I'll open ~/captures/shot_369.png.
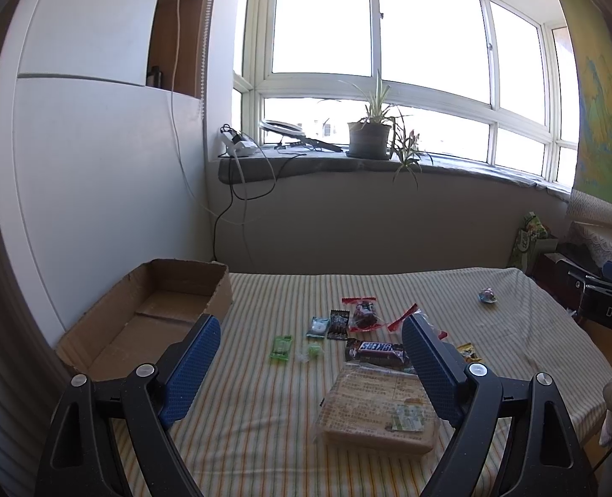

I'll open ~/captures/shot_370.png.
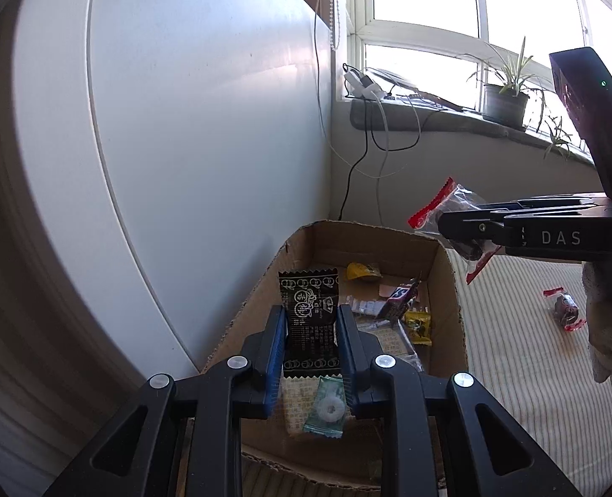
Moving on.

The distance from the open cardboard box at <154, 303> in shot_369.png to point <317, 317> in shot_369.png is 27.2 cm.
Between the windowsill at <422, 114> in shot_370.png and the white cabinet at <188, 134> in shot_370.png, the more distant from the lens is the windowsill.
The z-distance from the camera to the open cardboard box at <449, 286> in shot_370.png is 22.2 cm.
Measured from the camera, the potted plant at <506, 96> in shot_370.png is 45.1 cm away.
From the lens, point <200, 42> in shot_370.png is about 12.2 cm away.
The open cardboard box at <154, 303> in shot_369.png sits 38.1 cm from the camera.
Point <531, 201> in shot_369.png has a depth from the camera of 74.9 cm.
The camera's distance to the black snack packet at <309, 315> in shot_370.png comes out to 11.6 cm.
